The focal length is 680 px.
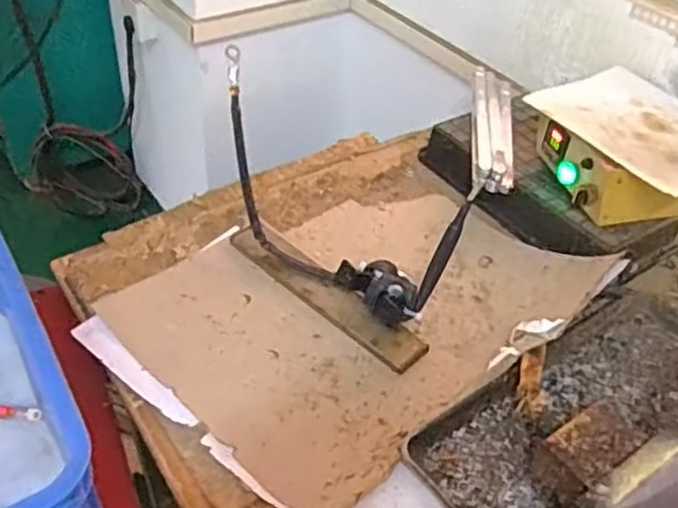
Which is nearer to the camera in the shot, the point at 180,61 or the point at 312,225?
the point at 312,225

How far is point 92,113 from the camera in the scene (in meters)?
2.08

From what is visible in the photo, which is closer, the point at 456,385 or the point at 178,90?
the point at 456,385

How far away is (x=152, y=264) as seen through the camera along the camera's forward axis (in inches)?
34.65

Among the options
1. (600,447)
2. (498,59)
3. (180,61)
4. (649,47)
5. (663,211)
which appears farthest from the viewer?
(180,61)

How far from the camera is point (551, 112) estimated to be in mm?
910

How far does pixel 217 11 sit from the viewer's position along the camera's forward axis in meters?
1.40

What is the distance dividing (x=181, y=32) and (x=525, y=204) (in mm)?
880

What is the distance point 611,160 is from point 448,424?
386 millimetres

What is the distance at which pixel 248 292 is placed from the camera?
33.68 inches

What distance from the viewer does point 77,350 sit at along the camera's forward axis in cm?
76.9

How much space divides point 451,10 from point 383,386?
2.806ft

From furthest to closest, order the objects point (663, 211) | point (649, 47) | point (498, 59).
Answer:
point (498, 59) > point (649, 47) > point (663, 211)

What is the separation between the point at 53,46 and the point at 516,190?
1447mm

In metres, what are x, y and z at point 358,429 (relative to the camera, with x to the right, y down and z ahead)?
(0.021, 0.185, 0.714)

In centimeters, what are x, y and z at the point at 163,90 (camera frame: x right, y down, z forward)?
(-43.9, -40.8, 169.0)

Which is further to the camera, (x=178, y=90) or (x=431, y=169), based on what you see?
(x=178, y=90)

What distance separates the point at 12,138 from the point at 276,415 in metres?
1.71

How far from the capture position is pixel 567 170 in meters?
0.93

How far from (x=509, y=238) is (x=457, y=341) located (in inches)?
8.30

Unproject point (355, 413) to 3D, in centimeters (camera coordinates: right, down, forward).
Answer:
(1.8, 17.2, 73.0)

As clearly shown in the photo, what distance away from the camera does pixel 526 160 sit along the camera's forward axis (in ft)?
3.31

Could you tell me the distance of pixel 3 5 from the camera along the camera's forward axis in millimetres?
2135
